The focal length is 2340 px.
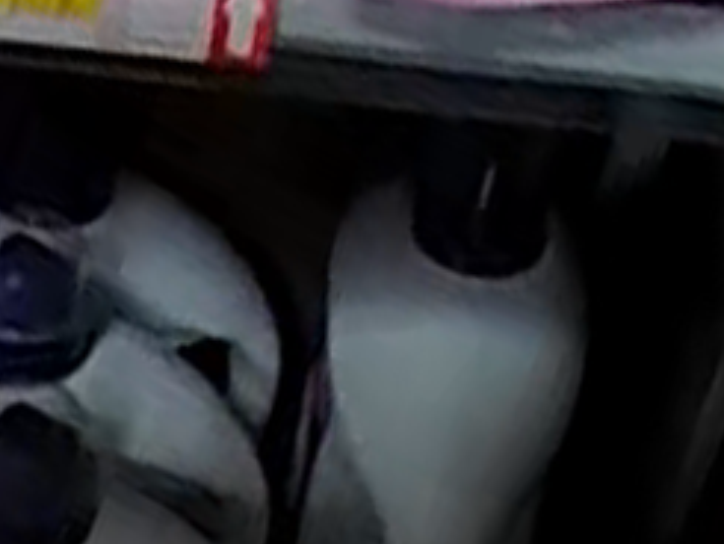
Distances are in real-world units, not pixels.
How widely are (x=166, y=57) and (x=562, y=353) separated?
38.5 cm

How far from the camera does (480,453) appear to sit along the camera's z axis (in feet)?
3.44

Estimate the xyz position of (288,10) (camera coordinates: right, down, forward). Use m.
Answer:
(-0.021, -0.074, 0.670)

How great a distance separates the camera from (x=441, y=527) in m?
1.06

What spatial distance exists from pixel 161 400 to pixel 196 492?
43 mm

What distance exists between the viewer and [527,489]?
1045 mm

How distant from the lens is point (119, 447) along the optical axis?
99.2 centimetres

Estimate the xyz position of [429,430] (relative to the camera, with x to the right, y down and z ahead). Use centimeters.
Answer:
(3.0, 7.1, 105.7)

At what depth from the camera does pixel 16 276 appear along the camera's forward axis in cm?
100.3

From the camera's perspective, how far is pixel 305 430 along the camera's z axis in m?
1.08

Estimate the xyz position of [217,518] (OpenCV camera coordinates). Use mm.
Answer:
(-64, 109, 1030)

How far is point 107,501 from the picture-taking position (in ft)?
3.25

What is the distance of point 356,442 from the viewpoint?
106.2cm

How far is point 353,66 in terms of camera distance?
69.2 centimetres
